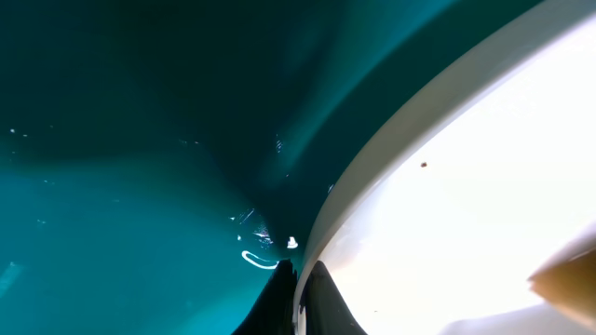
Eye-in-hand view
Who is nearer to the camera, the spot at pixel (213, 273) or the spot at pixel (306, 167)? Answer: the spot at pixel (306, 167)
Who is nearer to the camera, the spot at pixel (519, 103) or the spot at pixel (364, 239)? Answer: the spot at pixel (519, 103)
Who is nearer to the camera, the spot at pixel (48, 224) or the spot at pixel (434, 314)? Answer: the spot at pixel (48, 224)
Estimate the distance between the camera and the spot at pixel (438, 75). Answer: 77 mm
Measure the spot at pixel (434, 314) to the spot at pixel (306, 167), straight line. Answer: 117 mm
